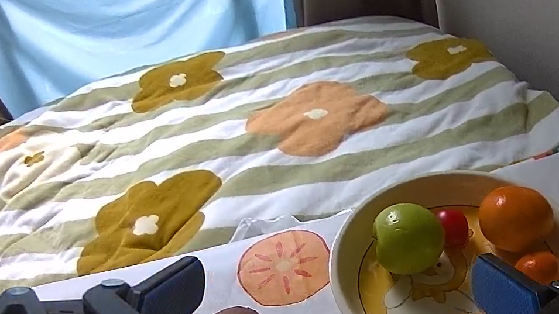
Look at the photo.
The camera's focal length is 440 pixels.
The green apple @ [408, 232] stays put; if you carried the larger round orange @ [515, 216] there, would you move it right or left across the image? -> left
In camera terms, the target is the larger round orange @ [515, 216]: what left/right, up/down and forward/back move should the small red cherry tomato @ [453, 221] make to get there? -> right: 42 millimeters, up: 7 millimeters, back: 32 millimeters
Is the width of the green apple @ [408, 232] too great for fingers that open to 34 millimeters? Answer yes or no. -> yes
